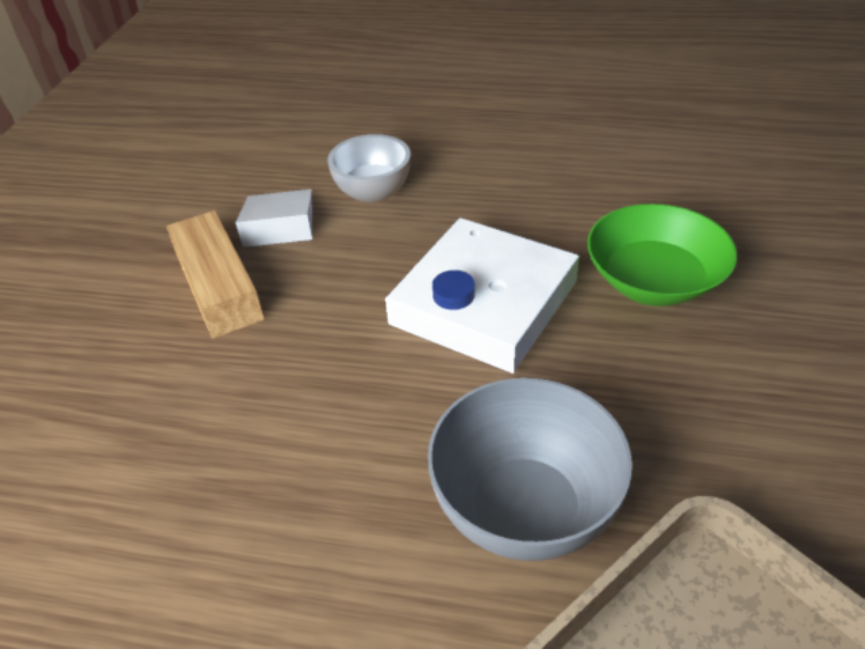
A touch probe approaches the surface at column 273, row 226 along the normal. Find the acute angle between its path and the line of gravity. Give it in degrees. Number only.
89
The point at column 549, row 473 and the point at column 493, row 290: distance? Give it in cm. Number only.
11.5
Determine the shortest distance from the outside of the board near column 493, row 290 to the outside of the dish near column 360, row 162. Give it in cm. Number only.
6.1
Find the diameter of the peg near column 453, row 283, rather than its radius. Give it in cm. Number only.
2.3
